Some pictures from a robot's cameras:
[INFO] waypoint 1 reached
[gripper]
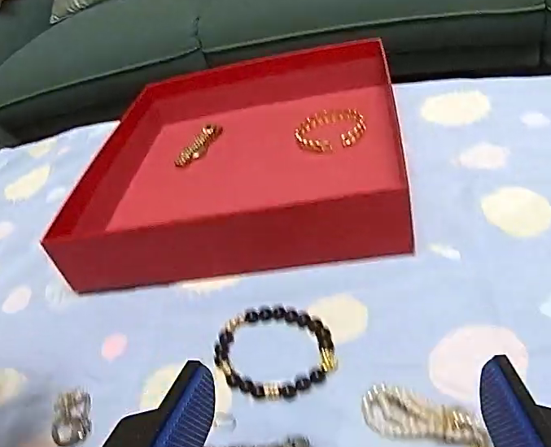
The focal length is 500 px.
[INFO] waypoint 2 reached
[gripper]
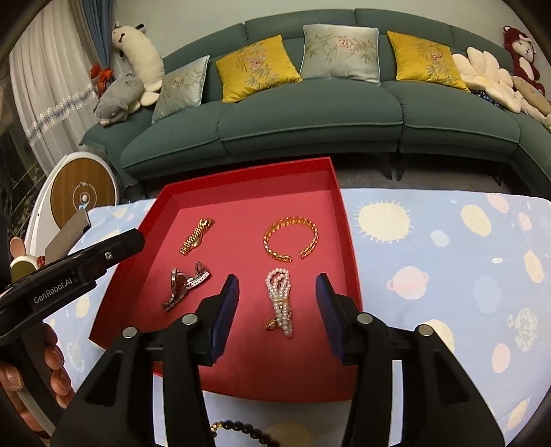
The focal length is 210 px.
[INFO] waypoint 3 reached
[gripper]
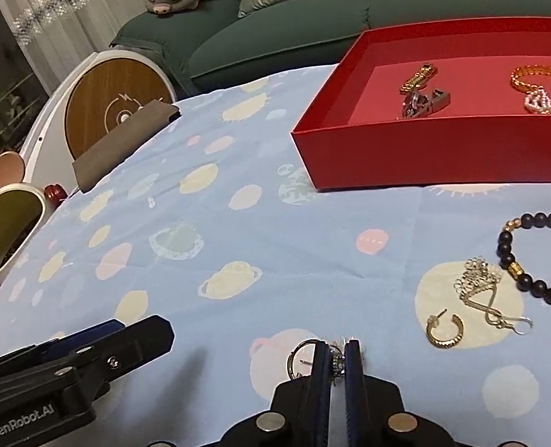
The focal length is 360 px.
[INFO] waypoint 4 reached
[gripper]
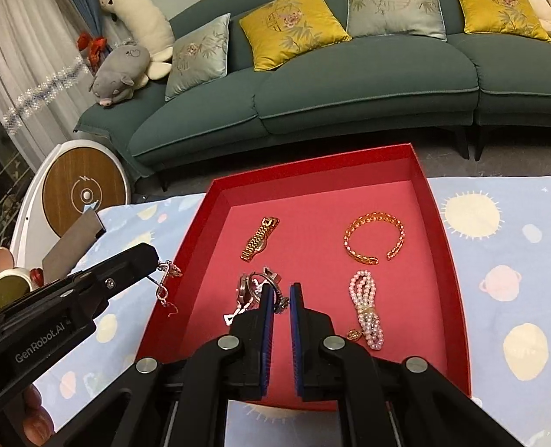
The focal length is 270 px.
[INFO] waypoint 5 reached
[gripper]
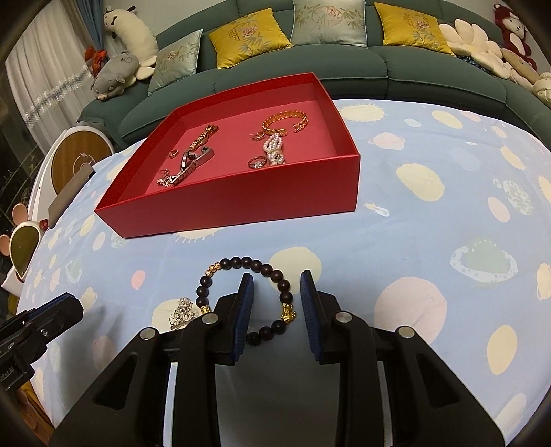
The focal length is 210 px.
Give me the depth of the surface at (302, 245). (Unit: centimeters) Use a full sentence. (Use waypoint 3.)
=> Seen from the camera, the surface at (302, 245) lies at a depth of 22.7cm.
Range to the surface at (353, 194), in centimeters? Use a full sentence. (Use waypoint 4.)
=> The range from the camera to the surface at (353, 194) is 29.0cm.
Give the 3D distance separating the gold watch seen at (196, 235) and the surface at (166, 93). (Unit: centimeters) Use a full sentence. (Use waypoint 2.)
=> Between the gold watch seen at (196, 235) and the surface at (166, 93), the distance is 129.0cm.
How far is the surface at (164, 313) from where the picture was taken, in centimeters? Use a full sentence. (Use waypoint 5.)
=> From where the picture was taken, the surface at (164, 313) is about 13.1cm away.
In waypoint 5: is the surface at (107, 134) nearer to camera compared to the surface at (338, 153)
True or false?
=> False
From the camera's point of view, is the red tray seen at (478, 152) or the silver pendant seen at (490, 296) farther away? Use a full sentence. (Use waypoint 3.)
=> Depth comparison of the silver pendant seen at (490, 296) and the red tray seen at (478, 152): the farther is the red tray.
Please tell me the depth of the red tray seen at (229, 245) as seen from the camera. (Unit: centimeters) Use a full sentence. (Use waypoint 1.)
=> The distance between the lens and the red tray seen at (229, 245) is 29.2cm.
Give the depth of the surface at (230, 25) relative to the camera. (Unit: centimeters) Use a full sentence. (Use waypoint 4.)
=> The distance from the camera to the surface at (230, 25) is 106.8cm.
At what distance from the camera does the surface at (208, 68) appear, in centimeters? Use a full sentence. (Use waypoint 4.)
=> As far as I can tell, the surface at (208, 68) is 106.6cm from the camera.
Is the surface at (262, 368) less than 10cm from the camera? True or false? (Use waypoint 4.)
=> True
